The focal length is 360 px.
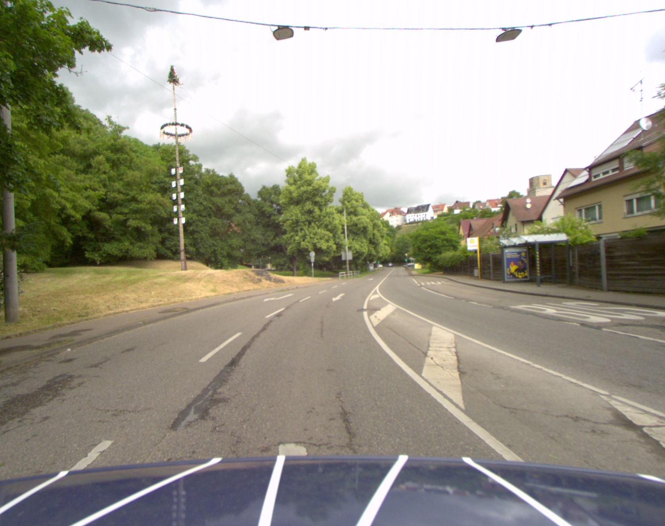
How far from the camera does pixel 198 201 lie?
46429 mm

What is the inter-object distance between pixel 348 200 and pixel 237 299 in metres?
46.2

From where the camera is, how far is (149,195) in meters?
35.2

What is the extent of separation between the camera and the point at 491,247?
28.5m

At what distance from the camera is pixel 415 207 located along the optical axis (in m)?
38.9

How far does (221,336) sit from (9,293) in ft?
19.9

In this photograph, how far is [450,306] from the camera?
15.0m

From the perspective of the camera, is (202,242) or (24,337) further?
(202,242)

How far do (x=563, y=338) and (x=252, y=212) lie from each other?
189ft

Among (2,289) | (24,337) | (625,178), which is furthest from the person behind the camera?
(625,178)

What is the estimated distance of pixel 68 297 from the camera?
14.3 meters

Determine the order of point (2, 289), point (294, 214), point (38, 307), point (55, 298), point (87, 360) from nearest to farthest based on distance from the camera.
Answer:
point (87, 360) → point (2, 289) → point (38, 307) → point (55, 298) → point (294, 214)

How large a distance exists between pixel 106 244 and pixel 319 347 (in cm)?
3486

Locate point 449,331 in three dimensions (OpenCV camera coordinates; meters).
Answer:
(2.84, 1.73, 9.58)

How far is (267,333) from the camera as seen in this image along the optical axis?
374 inches

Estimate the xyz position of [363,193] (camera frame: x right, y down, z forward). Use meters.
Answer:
(5.28, -13.27, 71.97)

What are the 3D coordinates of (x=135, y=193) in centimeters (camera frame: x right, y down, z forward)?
(-2052, -716, 3508)

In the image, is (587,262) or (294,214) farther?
(294,214)

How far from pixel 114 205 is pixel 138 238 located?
468cm

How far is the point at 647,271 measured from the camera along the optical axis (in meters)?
14.3

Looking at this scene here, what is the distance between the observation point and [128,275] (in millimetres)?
24809

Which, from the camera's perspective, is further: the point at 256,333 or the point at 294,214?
the point at 294,214

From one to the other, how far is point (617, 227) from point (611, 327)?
23428 millimetres
